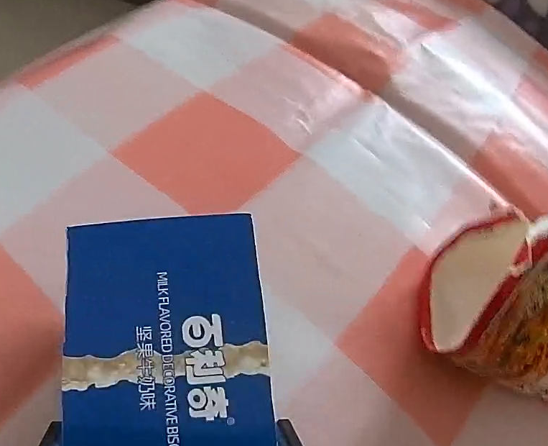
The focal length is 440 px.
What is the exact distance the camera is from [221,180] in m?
0.17

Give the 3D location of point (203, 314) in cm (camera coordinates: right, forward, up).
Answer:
(-1.8, 11.1, -2.3)

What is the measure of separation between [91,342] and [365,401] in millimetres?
88

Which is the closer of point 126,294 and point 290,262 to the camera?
point 126,294

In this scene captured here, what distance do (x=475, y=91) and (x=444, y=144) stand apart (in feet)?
0.21

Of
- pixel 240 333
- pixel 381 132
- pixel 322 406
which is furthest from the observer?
pixel 381 132

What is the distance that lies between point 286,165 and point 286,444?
0.11 metres

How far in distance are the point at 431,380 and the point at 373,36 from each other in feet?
0.64

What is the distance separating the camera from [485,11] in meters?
0.34

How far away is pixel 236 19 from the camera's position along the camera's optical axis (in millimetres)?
242

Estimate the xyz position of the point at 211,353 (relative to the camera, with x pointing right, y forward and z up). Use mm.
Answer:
(-15, 106, -32)

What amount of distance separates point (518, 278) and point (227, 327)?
3.27 inches

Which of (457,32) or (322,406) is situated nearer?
(322,406)

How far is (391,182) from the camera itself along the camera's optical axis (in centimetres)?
18.8

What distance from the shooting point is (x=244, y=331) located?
110 mm

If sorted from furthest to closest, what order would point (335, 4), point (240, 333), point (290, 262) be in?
point (335, 4), point (290, 262), point (240, 333)

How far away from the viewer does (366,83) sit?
22.2 centimetres

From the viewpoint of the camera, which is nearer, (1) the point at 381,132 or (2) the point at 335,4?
(1) the point at 381,132

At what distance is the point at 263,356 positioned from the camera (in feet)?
0.35

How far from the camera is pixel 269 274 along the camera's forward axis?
0.15 meters

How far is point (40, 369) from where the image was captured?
4.63 inches

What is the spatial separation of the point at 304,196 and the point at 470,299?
0.246ft

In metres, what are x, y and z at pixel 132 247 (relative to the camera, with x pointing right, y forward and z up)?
(-0.039, 0.119, -0.006)
